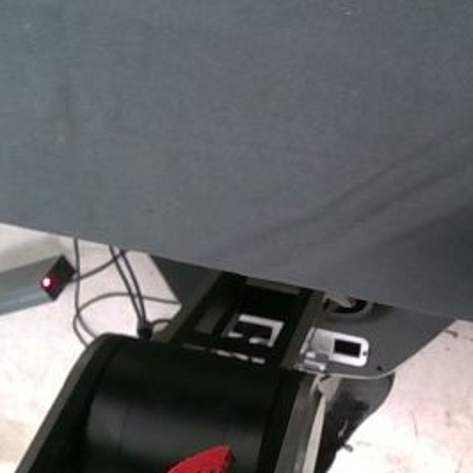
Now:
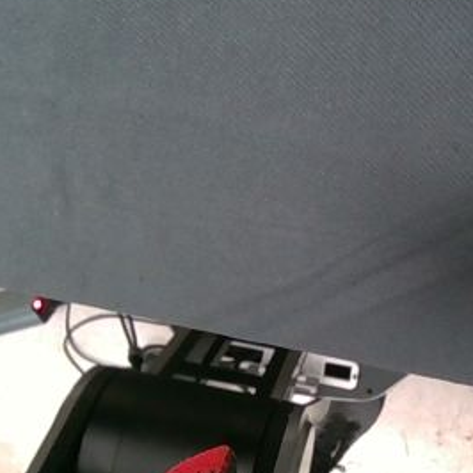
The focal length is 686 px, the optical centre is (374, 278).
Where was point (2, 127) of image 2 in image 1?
[4, 42]
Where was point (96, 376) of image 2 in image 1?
[105, 343]
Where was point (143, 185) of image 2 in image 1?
[151, 106]
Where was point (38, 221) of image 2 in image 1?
[42, 148]
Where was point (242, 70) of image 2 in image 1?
out of view
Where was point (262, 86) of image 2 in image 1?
out of view
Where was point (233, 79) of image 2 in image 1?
out of view
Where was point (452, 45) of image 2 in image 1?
out of view
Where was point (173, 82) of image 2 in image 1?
out of view
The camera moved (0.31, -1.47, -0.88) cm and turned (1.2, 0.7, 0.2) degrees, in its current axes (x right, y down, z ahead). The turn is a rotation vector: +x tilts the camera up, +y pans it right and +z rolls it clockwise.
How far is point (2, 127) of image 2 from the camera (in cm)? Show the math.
In image 1: (4, 42)
Lens distortion: too large to triangulate
Depth by eye ≈ 17.0 cm
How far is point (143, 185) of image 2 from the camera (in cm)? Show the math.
In image 1: (151, 106)
Lens distortion: small
Without the rotation = (151, 106) rotated by (-1.2, -0.7, -0.2) degrees = (142, 121)
Disparity in y = 121 − 185 = -64 px
Pixels from centre = 121 − 278 = -157 px
Depth = (focal length × move down − pixels from centre × move ahead) ÷ disparity = (686 × (-1.47) − (-157) × (-0.88)) ÷ (-64) = (-1008.42 − 138.16) ÷ (-64) = -1146.58 ÷ (-64) = 17.9 cm
